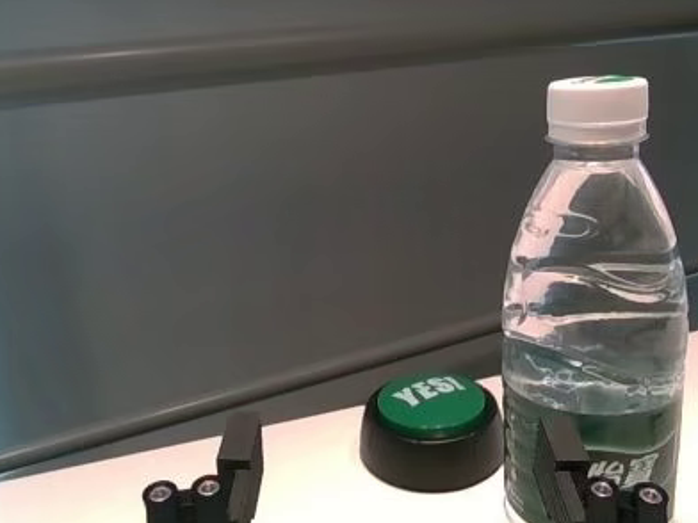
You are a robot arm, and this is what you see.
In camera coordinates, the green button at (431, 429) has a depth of 15.2 inches.
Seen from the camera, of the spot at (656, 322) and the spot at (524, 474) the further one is the spot at (524, 474).
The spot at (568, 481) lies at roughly 5.9 inches from the camera.
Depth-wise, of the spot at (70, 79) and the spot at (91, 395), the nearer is the spot at (70, 79).
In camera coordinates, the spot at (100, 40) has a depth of 31.4 inches.
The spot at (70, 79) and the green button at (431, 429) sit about 16.1 inches from each other.
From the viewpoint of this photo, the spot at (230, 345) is 38.5 inches away.
